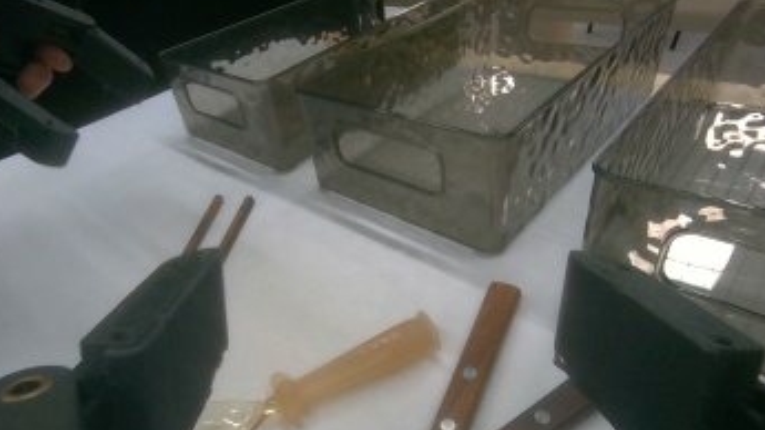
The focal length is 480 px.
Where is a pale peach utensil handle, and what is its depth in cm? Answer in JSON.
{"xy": [404, 344], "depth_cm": 22.6}
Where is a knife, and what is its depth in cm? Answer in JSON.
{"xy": [542, 424], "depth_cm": 18.7}
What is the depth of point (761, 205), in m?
0.28
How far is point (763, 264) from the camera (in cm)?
17.6
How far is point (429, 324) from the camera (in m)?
0.23
